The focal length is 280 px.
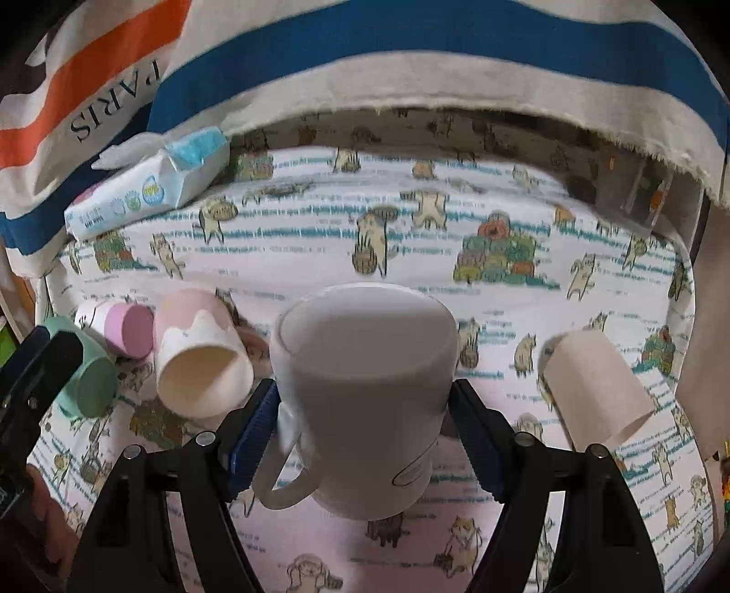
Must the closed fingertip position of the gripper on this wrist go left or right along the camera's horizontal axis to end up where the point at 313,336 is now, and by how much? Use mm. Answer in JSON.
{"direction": "left", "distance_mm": 20}

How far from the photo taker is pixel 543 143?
0.266 m

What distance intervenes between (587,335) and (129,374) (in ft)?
1.575

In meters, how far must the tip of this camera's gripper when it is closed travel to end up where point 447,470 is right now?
0.112

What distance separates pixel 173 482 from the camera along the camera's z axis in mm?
55

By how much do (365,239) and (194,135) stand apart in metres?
0.217

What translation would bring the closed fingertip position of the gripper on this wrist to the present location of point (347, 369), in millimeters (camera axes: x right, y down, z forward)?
(-7, -18, -45)

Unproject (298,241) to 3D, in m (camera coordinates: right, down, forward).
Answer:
(-0.052, -0.051, 0.208)

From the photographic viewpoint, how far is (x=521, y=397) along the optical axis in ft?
0.734

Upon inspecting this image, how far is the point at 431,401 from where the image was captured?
0.095 meters

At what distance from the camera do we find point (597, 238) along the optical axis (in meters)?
0.181

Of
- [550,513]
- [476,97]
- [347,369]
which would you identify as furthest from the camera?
[476,97]

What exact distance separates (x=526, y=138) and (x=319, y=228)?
0.298 meters

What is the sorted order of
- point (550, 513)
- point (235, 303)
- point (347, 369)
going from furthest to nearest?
point (235, 303), point (550, 513), point (347, 369)

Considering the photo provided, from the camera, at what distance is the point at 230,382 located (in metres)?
0.217

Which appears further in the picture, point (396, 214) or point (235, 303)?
point (235, 303)

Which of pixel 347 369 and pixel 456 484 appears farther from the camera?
pixel 456 484

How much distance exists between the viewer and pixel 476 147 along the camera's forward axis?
0.280 meters

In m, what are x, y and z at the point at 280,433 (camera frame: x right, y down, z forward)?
(-0.034, 0.049, 0.100)

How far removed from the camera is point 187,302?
0.205 metres

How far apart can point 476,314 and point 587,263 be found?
123mm

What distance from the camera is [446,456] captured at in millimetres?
185

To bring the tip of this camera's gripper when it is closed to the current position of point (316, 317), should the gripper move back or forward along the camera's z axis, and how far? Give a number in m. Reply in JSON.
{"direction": "back", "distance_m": 0.018}

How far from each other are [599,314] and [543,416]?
132mm

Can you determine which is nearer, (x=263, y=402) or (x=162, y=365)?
(x=263, y=402)

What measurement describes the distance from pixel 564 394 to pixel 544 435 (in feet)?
0.133

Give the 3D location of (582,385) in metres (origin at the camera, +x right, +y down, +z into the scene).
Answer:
(0.177, 0.064, 0.172)
